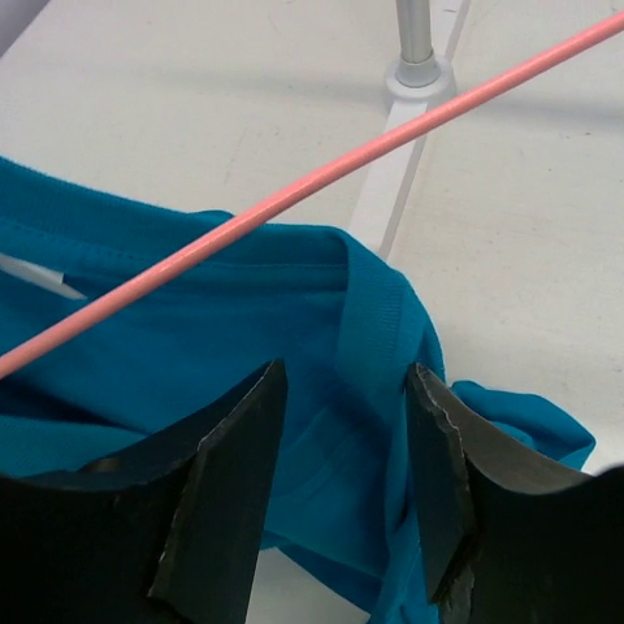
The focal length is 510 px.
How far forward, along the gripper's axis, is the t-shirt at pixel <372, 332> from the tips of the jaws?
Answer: 0.9 centimetres
